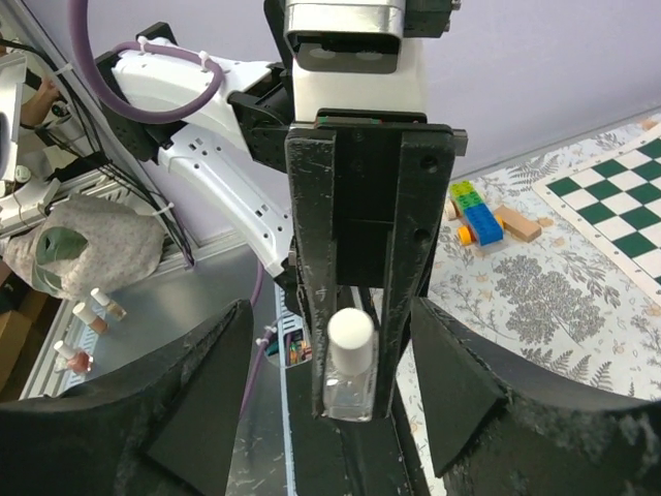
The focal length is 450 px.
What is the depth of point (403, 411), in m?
0.51
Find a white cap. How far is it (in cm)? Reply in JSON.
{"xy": [351, 324], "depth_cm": 15.5}
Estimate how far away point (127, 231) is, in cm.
81.9
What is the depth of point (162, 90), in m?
0.40
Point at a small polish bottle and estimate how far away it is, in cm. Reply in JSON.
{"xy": [83, 312], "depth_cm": 73.9}
